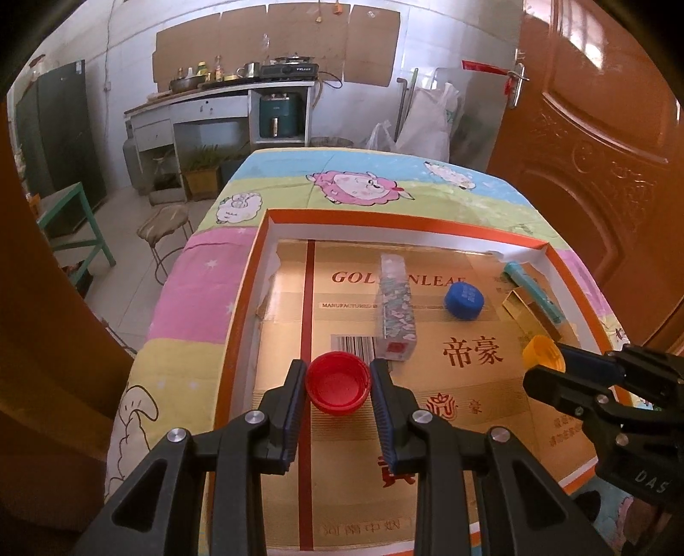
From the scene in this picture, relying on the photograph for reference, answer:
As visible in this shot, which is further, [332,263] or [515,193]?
[515,193]

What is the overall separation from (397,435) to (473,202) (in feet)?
1.19

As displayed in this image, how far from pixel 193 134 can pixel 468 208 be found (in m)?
1.79

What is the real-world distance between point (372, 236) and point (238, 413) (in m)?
0.17

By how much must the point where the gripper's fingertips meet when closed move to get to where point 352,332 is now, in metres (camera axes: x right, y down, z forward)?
(0.008, -0.013, 0.034)

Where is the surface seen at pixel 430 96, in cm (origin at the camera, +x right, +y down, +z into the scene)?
(47.9, -106.8, 101.7)

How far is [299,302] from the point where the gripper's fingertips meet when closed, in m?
0.06

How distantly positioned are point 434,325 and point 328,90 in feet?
6.04

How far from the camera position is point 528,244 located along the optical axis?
0.742 ft

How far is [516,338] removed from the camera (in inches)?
6.72

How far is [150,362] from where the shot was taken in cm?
13.3

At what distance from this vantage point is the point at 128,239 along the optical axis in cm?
121.2

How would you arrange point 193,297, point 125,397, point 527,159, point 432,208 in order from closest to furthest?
point 125,397 < point 193,297 < point 432,208 < point 527,159

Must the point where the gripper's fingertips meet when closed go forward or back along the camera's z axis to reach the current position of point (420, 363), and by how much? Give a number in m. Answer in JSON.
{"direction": "forward", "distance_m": 0.024}

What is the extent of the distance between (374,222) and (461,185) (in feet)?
0.87

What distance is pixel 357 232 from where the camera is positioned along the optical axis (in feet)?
0.71

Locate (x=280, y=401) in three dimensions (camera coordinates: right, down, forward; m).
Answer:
(-0.021, 0.037, 0.088)

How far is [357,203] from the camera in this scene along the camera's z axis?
0.28 metres

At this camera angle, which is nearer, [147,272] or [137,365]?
[137,365]

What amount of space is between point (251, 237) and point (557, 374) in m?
0.25

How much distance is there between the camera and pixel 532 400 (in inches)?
5.41

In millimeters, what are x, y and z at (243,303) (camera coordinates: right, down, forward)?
(-56, 2, 145)

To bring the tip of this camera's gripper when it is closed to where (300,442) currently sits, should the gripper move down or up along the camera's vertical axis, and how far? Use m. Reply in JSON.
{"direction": "down", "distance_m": 0.039}

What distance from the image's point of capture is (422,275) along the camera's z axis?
208 mm

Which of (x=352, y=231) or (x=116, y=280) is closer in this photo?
(x=352, y=231)

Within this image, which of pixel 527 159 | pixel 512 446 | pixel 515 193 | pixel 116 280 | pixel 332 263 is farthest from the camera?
pixel 116 280

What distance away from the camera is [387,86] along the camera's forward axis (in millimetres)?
1368
